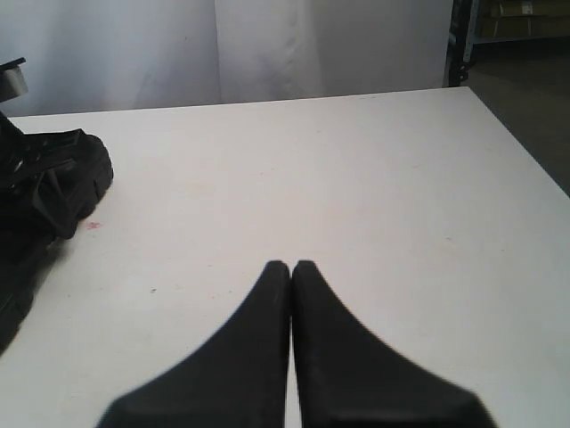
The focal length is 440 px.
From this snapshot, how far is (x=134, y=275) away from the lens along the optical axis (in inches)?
15.09

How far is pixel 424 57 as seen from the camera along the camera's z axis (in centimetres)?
80.4

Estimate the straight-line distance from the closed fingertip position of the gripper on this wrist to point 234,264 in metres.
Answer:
0.272

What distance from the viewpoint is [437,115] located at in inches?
23.33

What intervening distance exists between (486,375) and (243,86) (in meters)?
0.609

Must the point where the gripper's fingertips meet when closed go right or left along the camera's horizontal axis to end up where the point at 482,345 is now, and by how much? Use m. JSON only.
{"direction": "right", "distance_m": 0.134}

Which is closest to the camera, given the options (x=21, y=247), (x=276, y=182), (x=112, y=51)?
(x=21, y=247)

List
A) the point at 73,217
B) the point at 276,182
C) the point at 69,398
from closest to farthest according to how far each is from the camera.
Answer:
the point at 69,398, the point at 73,217, the point at 276,182

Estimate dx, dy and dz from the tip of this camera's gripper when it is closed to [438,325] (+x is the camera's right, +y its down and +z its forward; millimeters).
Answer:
(110, 60, 199)

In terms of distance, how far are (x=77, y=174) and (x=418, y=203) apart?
341 millimetres

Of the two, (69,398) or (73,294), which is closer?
(69,398)

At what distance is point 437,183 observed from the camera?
46.5 centimetres

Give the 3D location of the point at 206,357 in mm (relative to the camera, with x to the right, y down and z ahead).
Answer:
(-12, 26, 71)

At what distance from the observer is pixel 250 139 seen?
1.893 feet

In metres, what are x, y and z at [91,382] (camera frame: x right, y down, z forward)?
(-0.131, 0.127, 0.302)

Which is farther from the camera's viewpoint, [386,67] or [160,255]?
[386,67]

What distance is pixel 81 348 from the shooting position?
326 mm

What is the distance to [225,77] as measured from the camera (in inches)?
30.40

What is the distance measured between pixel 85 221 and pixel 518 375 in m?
0.403

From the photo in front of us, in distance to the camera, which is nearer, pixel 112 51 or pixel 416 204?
pixel 416 204

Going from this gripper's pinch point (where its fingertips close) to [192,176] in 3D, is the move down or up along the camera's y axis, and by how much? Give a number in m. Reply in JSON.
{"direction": "up", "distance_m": 0.055}

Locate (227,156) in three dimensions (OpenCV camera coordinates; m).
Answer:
(-0.070, -0.049, 0.544)

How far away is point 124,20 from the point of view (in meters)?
0.731

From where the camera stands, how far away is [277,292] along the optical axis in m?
0.096

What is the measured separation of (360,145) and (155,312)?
316mm

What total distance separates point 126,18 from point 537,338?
72.2 cm

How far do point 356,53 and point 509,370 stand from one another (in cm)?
61.1
